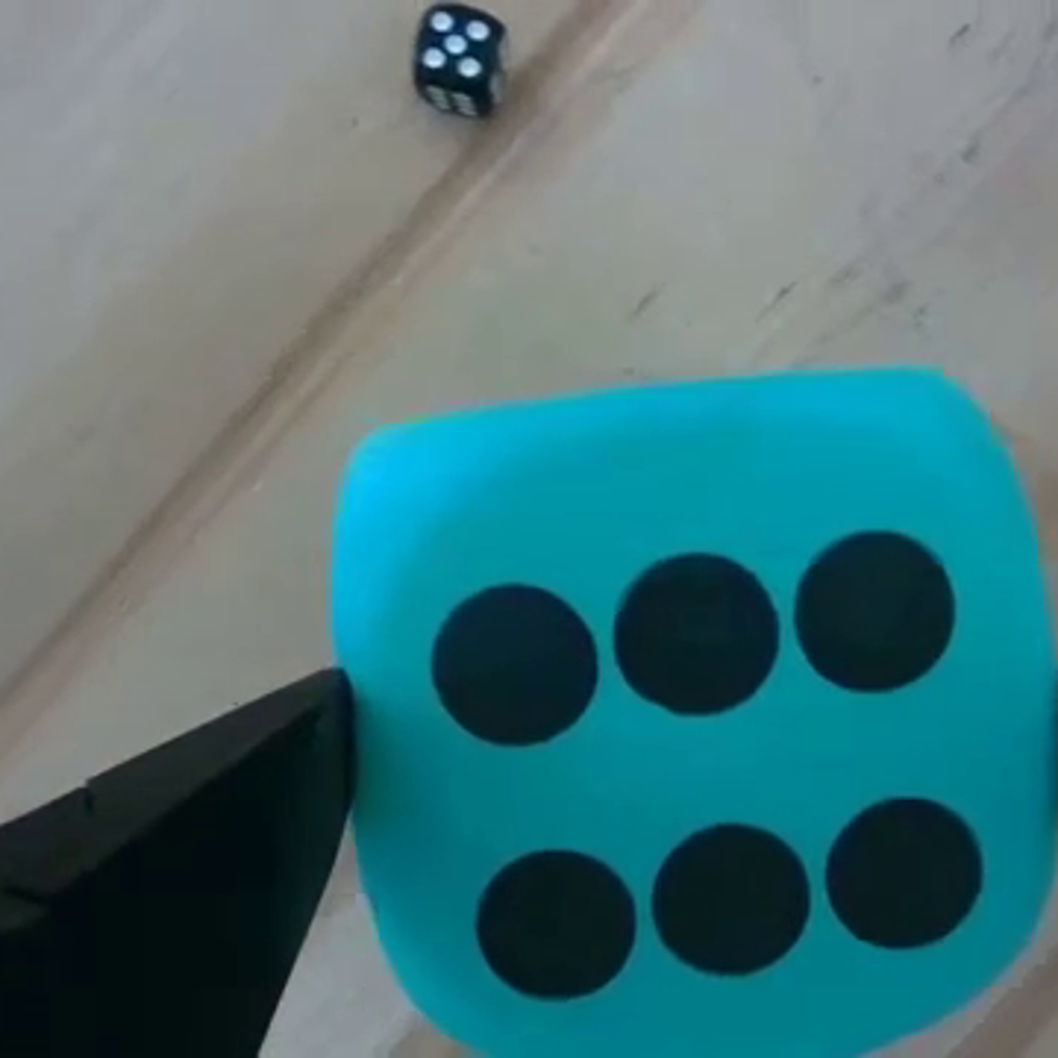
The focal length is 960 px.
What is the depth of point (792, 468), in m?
0.098
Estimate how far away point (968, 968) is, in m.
0.102
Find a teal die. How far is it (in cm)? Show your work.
Pixel: (695, 618)
Edges: (359, 755), (1056, 693)
Size in the image = sqrt((1056 - 359)^2 + (755 - 693)^2) = 700 px
Actual size: about 7.4 cm
Distance from the camera = focal length * actual size / size in the image = 960 * 7.4 / 700 = 10.1 cm
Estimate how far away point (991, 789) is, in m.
0.100
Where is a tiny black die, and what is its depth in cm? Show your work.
Pixel: (459, 57)
Edges: (415, 55), (502, 64)
Size in the image = sqrt((502 - 415)^2 + (64 - 55)^2) = 87 px
Actual size: about 1.4 cm
Distance from the camera = focal length * actual size / size in the image = 960 * 1.4 / 87 = 15.4 cm
